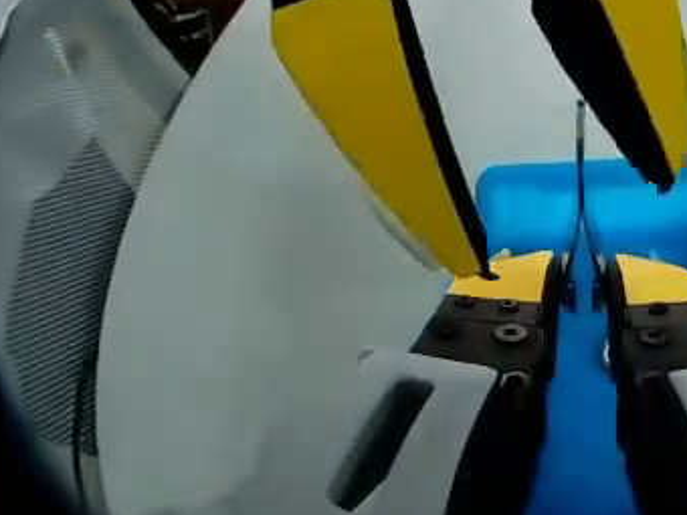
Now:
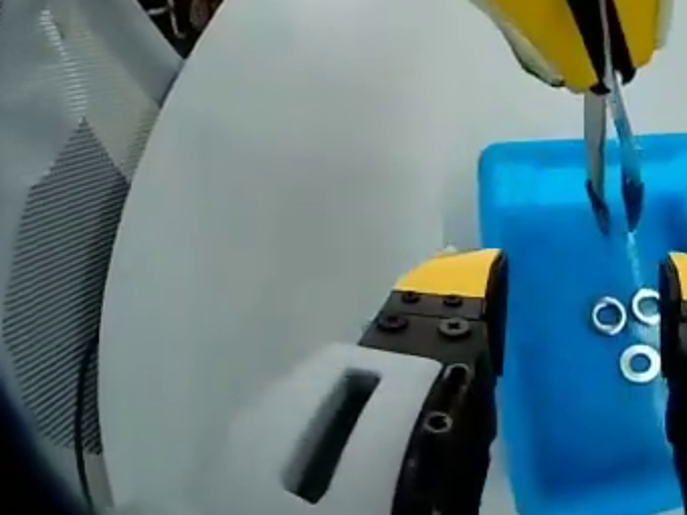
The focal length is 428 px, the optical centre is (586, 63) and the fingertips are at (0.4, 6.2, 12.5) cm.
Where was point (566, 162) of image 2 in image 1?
[571, 184]
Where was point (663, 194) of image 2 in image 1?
[686, 218]
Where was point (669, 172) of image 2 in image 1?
out of view
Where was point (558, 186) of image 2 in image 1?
[566, 209]
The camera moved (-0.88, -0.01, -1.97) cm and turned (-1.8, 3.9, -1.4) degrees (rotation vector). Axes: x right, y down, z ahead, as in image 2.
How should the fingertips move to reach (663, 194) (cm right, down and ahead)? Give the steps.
Same point in image 1: (686, 218)
Lens distortion: too large to triangulate
Depth by eye ≈ 23.2 cm
Right of the camera ≈ 4.4 cm
Down from the camera ≈ 7.5 cm
Offset = (right, down, depth) - fingertips = (4.4, 7.5, 23.2) - (0.4, 6.2, 12.5) = (4.0, 1.3, 10.7) cm
Between the fingers? no
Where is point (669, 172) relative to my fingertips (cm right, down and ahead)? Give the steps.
Same point in image 1: out of view, so can't triangulate
Depth by eye ≈ 22.3 cm
Right of the camera ≈ 4.5 cm
Down from the camera ≈ 5.9 cm
Offset = (right, down, depth) - fingertips = (4.5, 5.9, 22.3) - (0.4, 6.2, 12.5) = (4.1, -0.3, 9.8) cm
Between the fingers? no
